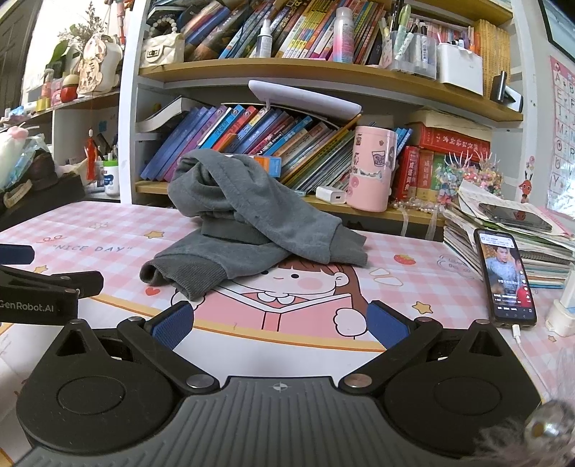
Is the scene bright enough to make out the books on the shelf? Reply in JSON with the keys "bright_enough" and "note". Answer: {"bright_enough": true, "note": "the room is well lit and the book spines are easy to tell apart"}
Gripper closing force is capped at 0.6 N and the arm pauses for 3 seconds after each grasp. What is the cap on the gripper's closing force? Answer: The closing force is capped at 0.6 N.
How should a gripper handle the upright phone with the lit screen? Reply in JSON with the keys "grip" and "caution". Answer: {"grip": "hold it gently by its side edges", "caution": "avoid pressing the screen or pulling on the cable plugged into its bottom"}
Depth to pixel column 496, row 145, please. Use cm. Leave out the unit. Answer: 47.5
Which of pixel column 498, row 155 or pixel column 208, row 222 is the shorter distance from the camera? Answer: pixel column 208, row 222
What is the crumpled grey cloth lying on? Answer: The grey cloth is lying on the pink checked cover on the desk.
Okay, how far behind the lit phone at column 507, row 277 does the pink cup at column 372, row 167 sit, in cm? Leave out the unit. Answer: 22.0
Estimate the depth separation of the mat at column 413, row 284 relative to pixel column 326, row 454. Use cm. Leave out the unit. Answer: 28.0
